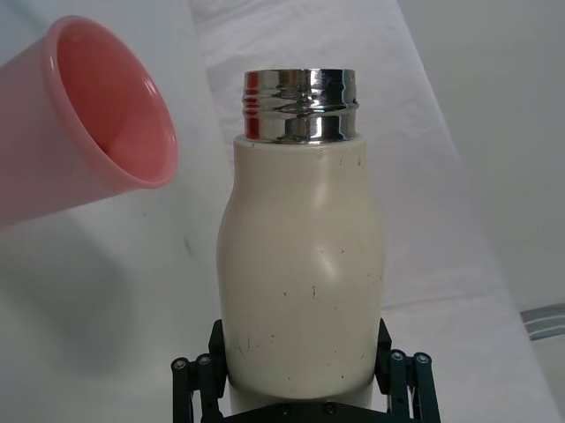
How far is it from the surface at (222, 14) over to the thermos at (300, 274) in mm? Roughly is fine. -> Around 627 millimetres
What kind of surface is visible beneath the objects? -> A whitish surface, partly covered with white cloth or paper
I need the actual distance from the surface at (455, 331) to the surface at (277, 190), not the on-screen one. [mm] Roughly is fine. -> Around 440 millimetres
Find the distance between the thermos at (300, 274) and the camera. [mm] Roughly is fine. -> Around 113 millimetres
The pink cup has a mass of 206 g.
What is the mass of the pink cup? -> 206 g
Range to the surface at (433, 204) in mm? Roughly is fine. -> Around 482 millimetres
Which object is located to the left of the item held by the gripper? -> A pink cup
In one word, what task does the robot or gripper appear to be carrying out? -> Pouring
